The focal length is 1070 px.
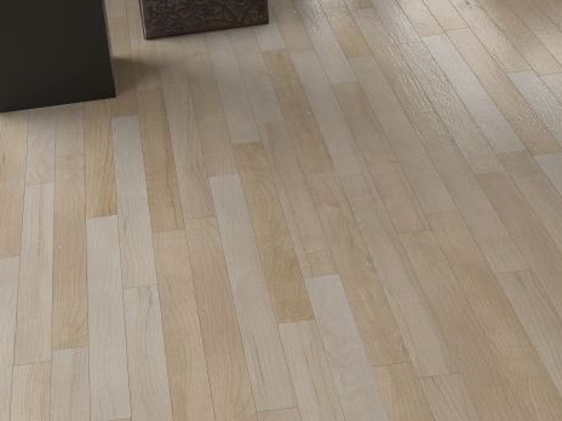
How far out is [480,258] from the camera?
3.04 metres

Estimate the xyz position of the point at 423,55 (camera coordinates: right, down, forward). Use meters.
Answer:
(0.52, -0.58, 4.10)

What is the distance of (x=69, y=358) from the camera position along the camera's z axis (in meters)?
2.74

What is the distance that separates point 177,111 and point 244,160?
0.44 m

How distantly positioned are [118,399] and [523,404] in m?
0.96

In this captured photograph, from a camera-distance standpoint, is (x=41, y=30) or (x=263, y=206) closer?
(x=263, y=206)

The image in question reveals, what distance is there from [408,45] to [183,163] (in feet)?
3.69

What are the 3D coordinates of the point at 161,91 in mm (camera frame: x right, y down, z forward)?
(-445, -444, 3982)

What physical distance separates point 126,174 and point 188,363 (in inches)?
38.4

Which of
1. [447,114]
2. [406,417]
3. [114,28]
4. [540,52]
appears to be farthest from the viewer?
[114,28]

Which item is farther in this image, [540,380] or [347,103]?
[347,103]

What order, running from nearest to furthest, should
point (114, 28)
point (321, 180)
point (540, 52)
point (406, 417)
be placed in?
point (406, 417), point (321, 180), point (540, 52), point (114, 28)

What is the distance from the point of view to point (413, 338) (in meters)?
2.77

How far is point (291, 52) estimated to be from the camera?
13.7ft

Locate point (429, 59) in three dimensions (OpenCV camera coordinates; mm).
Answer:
(538, -553, 4064)

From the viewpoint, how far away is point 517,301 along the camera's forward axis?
287 cm

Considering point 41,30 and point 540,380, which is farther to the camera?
point 41,30

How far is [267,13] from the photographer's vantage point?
439cm

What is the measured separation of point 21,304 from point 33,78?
3.93 feet

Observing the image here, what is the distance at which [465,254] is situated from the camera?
3054mm

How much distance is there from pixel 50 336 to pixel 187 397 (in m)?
0.46

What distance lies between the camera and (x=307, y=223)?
10.6 ft

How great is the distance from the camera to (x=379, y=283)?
117 inches
